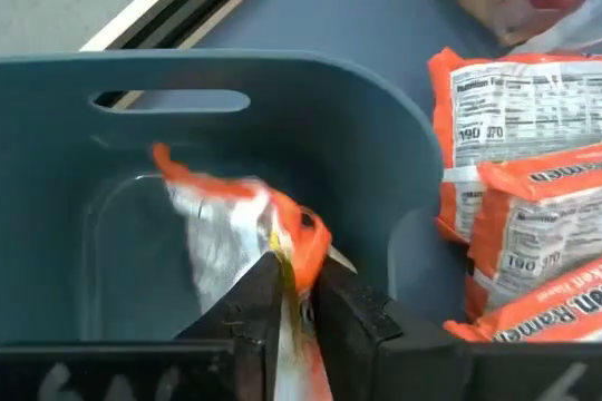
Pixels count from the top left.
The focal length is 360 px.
> Robot self-check: advance 1 inch in gripper direction; still short of the orange packet @ (545, 218)? Yes or no?
Yes.
> Would you say the orange packet @ (545, 218) is left or right of the gripper?
Right.
